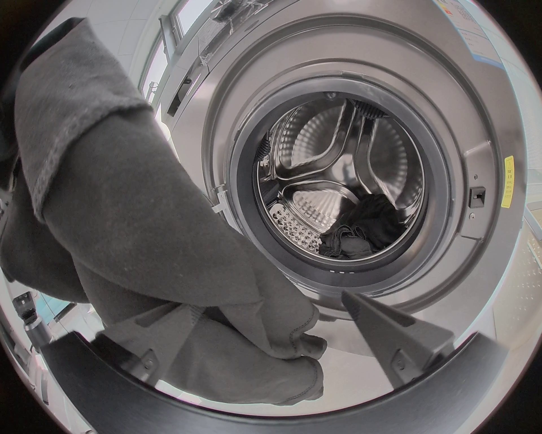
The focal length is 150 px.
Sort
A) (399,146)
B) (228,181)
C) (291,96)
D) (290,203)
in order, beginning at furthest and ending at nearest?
1. (290,203)
2. (399,146)
3. (228,181)
4. (291,96)

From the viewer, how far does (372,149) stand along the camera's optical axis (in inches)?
12.62

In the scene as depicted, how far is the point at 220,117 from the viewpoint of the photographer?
196mm

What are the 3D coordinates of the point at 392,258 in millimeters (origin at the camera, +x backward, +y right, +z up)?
(-196, 199, -70)

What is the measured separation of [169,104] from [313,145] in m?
0.392

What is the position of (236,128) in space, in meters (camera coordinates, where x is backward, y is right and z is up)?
(-0.193, -0.053, 0.130)

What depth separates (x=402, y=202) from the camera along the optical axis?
0.325 meters

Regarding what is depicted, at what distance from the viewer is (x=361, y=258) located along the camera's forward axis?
0.259m

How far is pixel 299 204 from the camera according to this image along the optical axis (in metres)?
0.538

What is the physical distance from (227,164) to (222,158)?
1.8cm

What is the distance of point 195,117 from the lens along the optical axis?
0.709 ft

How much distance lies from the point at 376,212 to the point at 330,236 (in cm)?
14.2

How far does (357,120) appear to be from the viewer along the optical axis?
12.20 inches

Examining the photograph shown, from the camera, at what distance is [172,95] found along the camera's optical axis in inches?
8.18

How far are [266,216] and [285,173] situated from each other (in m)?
0.252

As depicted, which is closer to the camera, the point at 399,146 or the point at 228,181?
the point at 228,181

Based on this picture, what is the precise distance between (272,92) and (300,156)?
0.334 metres

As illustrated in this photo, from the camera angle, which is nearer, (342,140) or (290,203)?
(342,140)

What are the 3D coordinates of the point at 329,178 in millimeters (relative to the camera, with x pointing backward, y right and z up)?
(-422, 173, 114)

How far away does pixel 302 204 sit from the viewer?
529mm

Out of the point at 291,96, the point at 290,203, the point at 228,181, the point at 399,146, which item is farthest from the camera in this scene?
the point at 290,203

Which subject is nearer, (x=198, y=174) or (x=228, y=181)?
(x=228, y=181)

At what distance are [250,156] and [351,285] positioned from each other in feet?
0.899
